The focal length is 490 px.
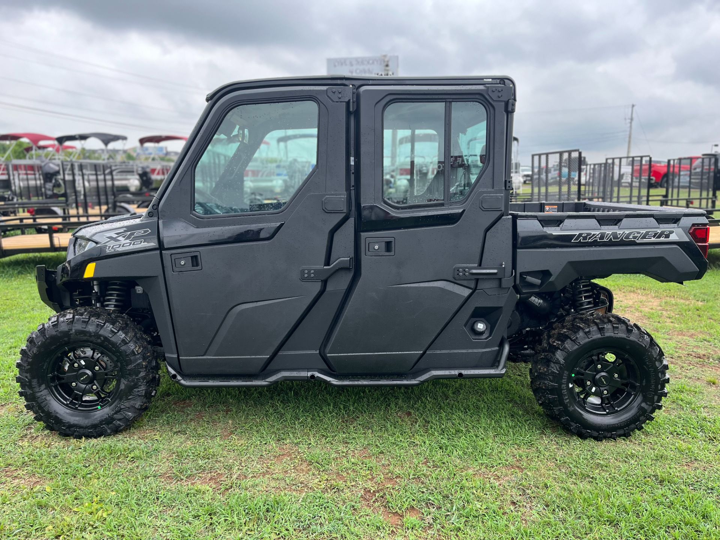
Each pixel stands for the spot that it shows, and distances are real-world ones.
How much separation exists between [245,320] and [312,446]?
96 cm

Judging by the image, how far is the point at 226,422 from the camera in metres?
3.60

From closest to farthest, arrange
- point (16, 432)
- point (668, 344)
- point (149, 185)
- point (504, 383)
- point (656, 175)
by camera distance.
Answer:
point (16, 432) < point (504, 383) < point (668, 344) < point (149, 185) < point (656, 175)

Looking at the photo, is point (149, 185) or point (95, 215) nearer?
point (95, 215)

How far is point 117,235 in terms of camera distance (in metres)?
3.24

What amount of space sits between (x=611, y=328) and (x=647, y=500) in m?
1.06

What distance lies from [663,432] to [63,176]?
19.2 metres

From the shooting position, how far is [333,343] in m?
3.28

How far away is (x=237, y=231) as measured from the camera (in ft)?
10.3

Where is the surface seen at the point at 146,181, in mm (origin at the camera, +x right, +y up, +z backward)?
(-8514, 3527, -19641)

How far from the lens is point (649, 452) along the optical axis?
10.4ft

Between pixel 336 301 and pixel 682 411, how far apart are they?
9.04 feet

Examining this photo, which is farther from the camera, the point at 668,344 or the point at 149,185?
the point at 149,185

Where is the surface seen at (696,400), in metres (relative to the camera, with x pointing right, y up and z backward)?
(2.64, -1.03, -3.86)

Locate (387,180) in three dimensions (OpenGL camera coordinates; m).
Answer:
(0.18, 0.57, -3.11)

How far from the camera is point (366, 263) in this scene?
10.3 feet

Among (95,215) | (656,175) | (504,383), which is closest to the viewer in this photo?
(504,383)

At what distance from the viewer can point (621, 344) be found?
329 cm

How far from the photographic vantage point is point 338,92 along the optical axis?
306cm

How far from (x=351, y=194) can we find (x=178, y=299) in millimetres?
1319

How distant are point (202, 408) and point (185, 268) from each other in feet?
4.15

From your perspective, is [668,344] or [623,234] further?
[668,344]

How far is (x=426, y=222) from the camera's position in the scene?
3.12 metres
